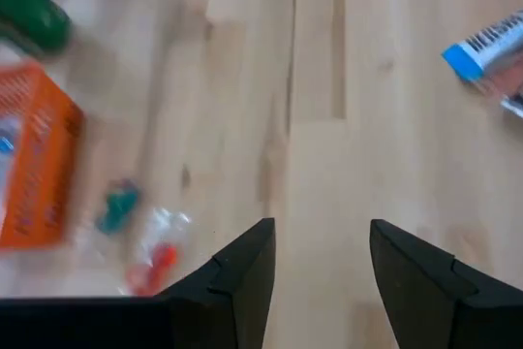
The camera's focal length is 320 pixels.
Do you need to move left to be aligned with the orange basket at [37, 194]? Reply YES or NO. YES
